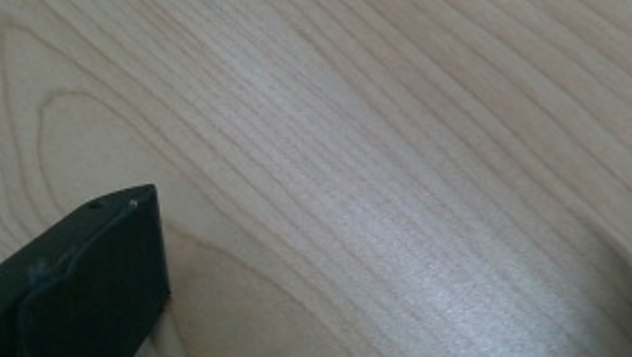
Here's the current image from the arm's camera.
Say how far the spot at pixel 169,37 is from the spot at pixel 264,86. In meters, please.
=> 0.029 m
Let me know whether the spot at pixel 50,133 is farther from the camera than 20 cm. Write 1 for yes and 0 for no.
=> 0
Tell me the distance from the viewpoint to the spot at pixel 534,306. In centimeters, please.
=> 9.3 cm
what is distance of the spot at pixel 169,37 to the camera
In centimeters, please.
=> 12.7 cm
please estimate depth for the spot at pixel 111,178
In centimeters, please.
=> 11.1 cm
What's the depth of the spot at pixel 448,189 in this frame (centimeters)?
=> 10.4 cm
